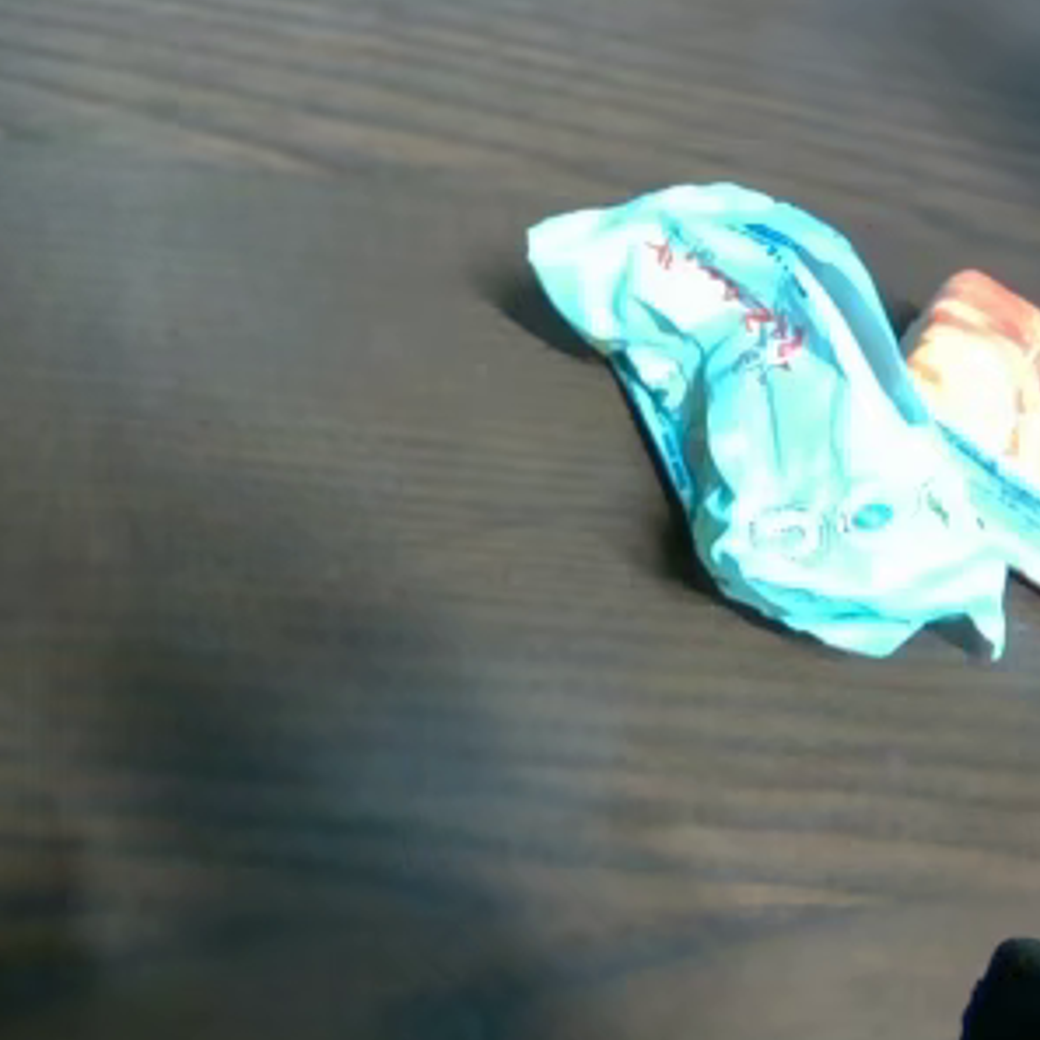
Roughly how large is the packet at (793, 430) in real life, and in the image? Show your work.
Actual span ≈ 10.2 cm
Edges: (655, 193), (910, 632)
Span in pixels = √((910 − 655)² + (632 − 193)²) = 508 px
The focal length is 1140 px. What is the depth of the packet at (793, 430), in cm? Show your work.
Distance = focal length × actual span ÷ span in pixels = 1140 × 10.2 ÷ 508 = 22.9 cm
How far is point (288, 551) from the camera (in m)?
0.22
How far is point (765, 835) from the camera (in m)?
0.21
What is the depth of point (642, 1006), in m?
0.19
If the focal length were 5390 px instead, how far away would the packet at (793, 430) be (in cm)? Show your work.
Distance = focal length × actual span ÷ span in pixels = 5390 × 10.2 ÷ 508 = 108.2 cm
